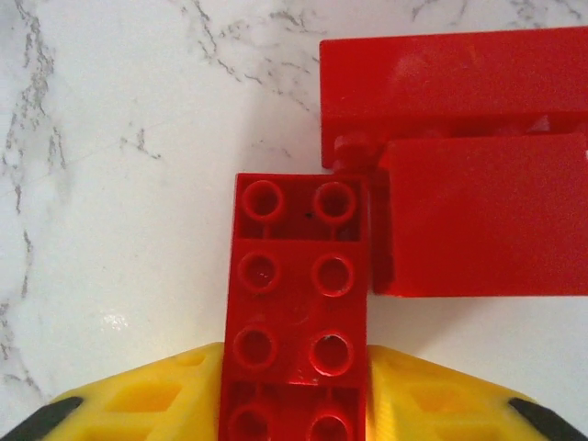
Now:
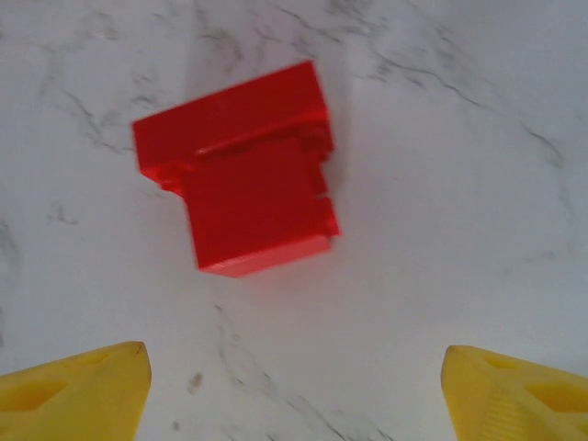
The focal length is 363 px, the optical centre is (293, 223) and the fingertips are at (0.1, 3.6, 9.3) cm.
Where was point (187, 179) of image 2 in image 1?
[395, 152]
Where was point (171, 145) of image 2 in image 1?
[381, 91]
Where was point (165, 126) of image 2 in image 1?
[376, 59]
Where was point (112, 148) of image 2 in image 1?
[231, 71]
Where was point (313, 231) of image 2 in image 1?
[584, 285]
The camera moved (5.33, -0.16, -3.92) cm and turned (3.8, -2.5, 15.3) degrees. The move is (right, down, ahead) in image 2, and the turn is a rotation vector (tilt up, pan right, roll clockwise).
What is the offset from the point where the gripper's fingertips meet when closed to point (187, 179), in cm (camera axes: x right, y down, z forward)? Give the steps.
Match in image 1: (395, 152)
Lens distortion: small
Without the rotation = (395, 152) rotated by (-3.8, 2.5, -15.3) degrees = (391, 149)
Parallax in x = 391 - 187 = 204 px
Pixels from centre = 391 - 293 = 98 px
Depth = (focal length * move right - pixels from centre * move ahead) / parallax = (363 * 5.33 - 98 * (-3.92)) / 204 = (1934.79 - (-384.16)) / 204 = 2318.95 / 204 = 11.4 cm
Right of the camera = (x - centre x) * depth / focal length = (187 - 293) * 11.4 / 363 = -3.3 cm
Down from the camera = (y - centre y) * depth / focal length = (179 - 223) * 11.4 / 363 = -1.4 cm
From the fingertips = (right, down, depth) - fingertips = (-3.3, -1.4, 11.4) - (0.1, 3.6, 9.3) = (-3.4, -5.0, 2.1) cm
Between the fingers? no
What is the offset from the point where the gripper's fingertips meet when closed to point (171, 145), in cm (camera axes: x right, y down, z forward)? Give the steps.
Match in image 1: (381, 91)
Lens distortion: small
Without the rotation = (381, 91) rotated by (-3.8, 2.5, -15.3) degrees = (361, 96)
Parallax in x = 361 - 171 = 190 px
Pixels from centre = 361 - 293 = 68 px
Depth = (focal length * move right - pixels from centre * move ahead) / parallax = (363 * 5.33 - 68 * (-3.92)) / 190 = (1934.79 - (-266.56)) / 190 = 2201.35 / 190 = 11.6 cm
Right of the camera = (x - centre x) * depth / focal length = (171 - 293) * 11.6 / 363 = -3.9 cm
Down from the camera = (y - centre y) * depth / focal length = (145 - 223) * 11.6 / 363 = -2.5 cm
From the fingertips = (right, down, depth) - fingertips = (-3.9, -2.5, 11.6) - (0.1, 3.6, 9.3) = (-4.0, -6.1, 2.3) cm
Between the fingers? no
